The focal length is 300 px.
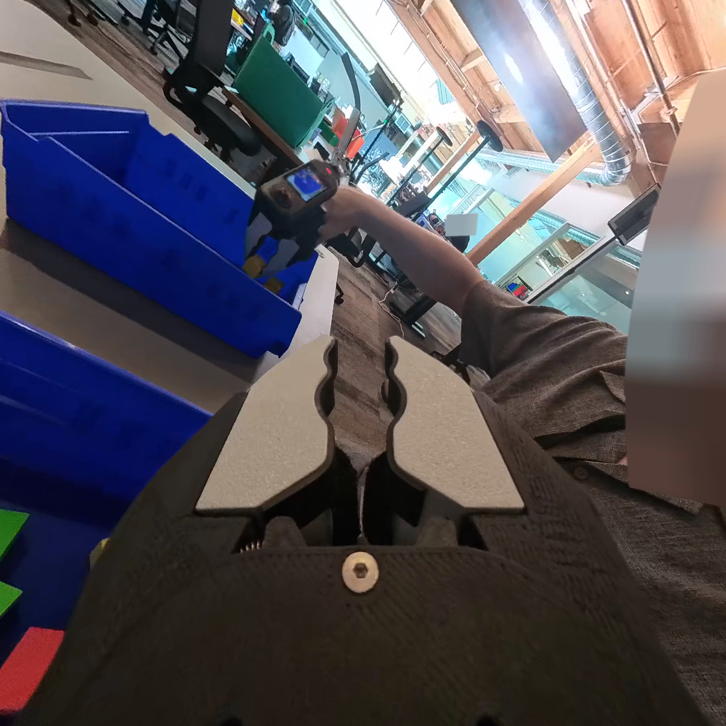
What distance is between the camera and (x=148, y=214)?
278 mm

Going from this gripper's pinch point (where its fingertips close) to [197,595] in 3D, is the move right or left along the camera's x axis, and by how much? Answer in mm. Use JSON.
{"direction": "left", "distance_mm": 25}

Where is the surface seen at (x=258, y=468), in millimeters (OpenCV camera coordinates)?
(-24, 25, 71)

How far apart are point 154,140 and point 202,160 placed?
0.060 m

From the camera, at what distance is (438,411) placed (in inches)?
3.41

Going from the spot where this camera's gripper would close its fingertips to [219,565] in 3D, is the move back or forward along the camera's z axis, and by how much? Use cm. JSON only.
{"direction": "back", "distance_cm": 9.3}

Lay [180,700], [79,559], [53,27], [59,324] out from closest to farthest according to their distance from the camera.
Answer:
[180,700] < [79,559] < [59,324] < [53,27]

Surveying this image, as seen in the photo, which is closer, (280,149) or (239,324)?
(239,324)

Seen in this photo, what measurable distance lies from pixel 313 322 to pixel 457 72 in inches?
262.05

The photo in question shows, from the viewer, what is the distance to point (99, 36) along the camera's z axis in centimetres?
259.7

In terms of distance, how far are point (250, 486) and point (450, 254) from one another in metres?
0.518

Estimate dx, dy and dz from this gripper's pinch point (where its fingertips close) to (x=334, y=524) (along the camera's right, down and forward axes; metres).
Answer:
(-0.026, 0.160, 0.140)

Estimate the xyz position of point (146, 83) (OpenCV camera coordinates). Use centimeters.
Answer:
(-188.3, -242.8, 264.4)

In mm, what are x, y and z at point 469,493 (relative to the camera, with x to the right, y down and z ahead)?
(23, 28, 65)

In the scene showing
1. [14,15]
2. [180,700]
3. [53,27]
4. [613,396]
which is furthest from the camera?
[53,27]

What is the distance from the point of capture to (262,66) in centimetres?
148.5

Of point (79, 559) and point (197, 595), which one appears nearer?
point (197, 595)

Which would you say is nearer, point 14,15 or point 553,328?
point 553,328

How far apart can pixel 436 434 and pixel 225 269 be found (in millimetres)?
306

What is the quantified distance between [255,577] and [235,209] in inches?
20.50

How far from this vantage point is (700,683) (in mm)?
194

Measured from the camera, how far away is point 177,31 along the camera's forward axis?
3369mm

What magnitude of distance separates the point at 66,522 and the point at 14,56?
27.26 inches

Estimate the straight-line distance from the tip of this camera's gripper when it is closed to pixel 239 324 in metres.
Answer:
0.262

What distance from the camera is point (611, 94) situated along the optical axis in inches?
119.70

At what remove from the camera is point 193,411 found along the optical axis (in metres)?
0.184

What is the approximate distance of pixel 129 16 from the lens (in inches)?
130.37
